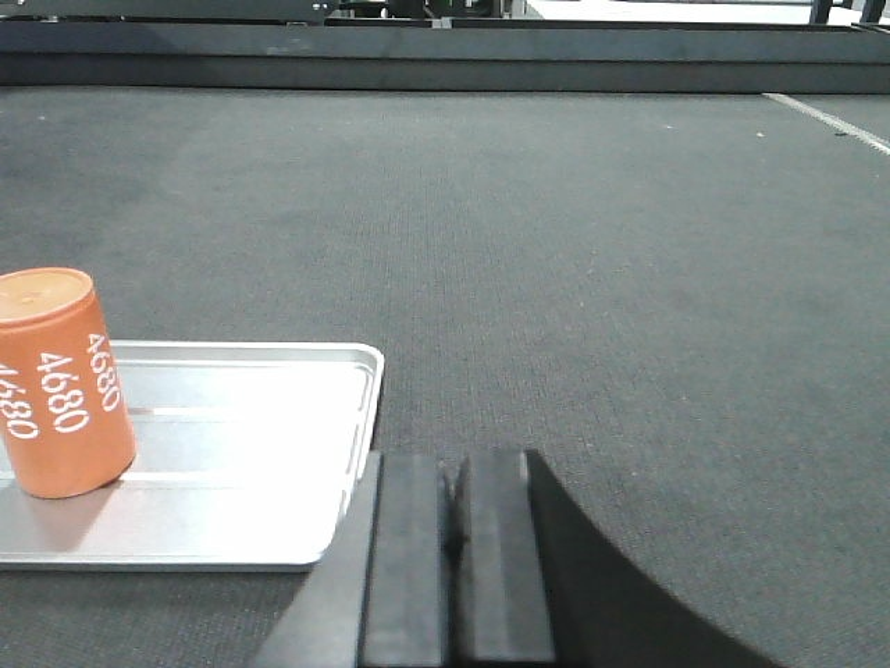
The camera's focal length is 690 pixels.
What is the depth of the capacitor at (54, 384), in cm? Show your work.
Physical size ~ 9.3 cm
Edge pixels: (25, 270), (83, 494)
Size in pixels = sqrt((83 - 25)**2 + (494 - 270)**2) = 231 px
Depth = focal length * physical size / size in pixels = 690 * 9.3 / 231 = 27.8 cm
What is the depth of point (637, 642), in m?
0.07
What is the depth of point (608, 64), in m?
0.92
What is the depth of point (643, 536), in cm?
27.3
